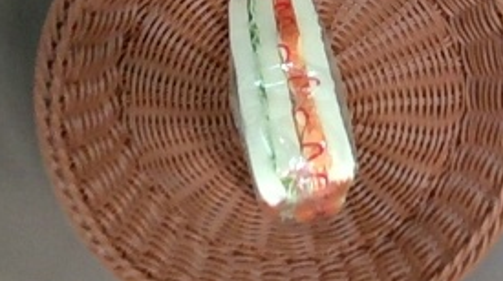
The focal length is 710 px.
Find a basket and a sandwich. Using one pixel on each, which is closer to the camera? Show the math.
Basket: pixel (449, 42), depth ≈ 44.1 cm
Sandwich: pixel (288, 97), depth ≈ 36.4 cm
Compare the depths: 36.4 < 44.1
Closer to the camera: sandwich
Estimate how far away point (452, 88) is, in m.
0.45
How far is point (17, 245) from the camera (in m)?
0.49
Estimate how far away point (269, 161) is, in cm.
34.9
